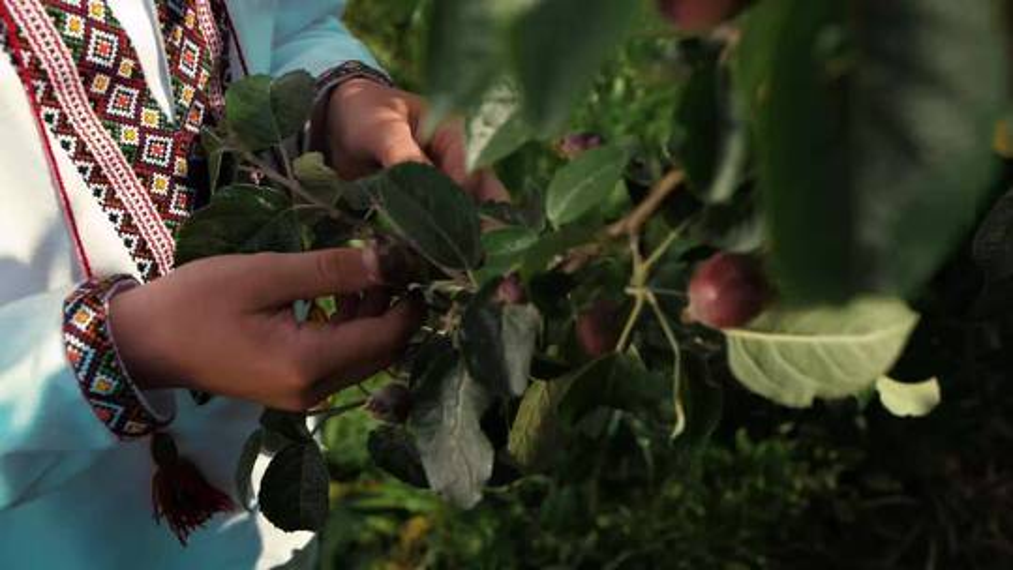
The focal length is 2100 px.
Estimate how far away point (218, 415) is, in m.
1.30
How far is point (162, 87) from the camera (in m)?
1.24
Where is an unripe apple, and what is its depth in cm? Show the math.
Location: (726, 291)
Edges: (687, 312), (762, 272)
Apparent span = sqrt((762 - 687)**2 + (312 - 272)**2) = 85 px
Physical span ~ 3.5 cm
Distance = focal length * physical span / apparent span = 2100 * 3.5 / 85 = 86.5 cm
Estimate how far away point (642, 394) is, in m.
0.96
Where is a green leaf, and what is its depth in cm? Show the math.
Location: (820, 349)
Edges: (732, 368), (912, 329)
Apparent span = sqrt((912 - 732)**2 + (368 - 329)**2) = 184 px
Physical span ~ 7.5 cm
Distance = focal length * physical span / apparent span = 2100 * 7.5 / 184 = 85.6 cm
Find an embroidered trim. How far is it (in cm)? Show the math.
Location: (104, 360)
Edges: (81, 285), (130, 437)
Apparent span = sqrt((130 - 81)**2 + (437 - 285)**2) = 160 px
Physical span ~ 8.6 cm
Distance = focal length * physical span / apparent span = 2100 * 8.6 / 160 = 112.9 cm
